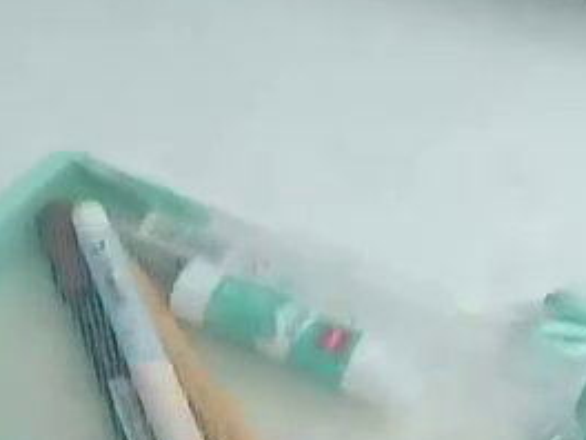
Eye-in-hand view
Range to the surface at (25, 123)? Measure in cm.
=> about 41.5 cm
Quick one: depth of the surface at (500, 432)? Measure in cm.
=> about 31.3 cm
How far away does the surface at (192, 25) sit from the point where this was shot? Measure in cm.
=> about 46.8 cm
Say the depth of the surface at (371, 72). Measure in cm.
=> about 45.1 cm
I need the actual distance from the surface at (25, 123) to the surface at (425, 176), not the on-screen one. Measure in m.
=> about 0.156 m
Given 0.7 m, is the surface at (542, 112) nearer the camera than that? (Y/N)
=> Y
